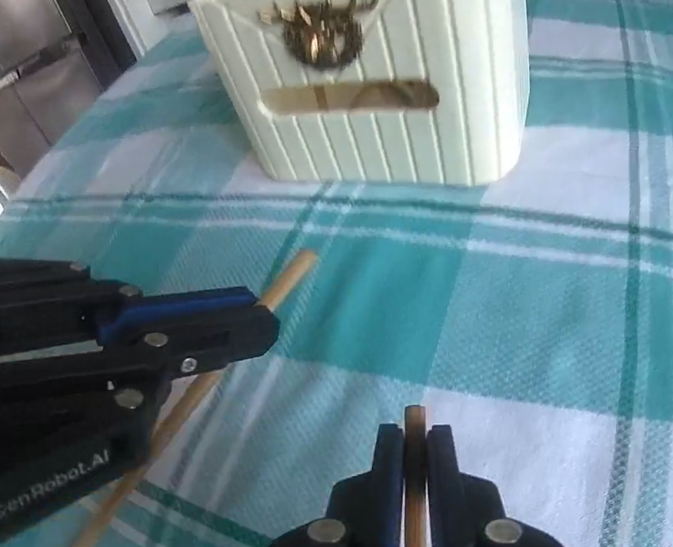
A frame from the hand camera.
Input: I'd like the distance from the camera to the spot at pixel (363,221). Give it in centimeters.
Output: about 25 centimeters
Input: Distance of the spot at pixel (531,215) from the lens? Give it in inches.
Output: about 9 inches
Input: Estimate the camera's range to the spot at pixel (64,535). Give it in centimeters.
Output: about 18 centimeters
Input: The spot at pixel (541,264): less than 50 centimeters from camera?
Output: yes
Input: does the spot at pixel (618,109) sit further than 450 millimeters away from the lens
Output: no
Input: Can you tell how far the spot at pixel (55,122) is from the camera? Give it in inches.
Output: about 43 inches
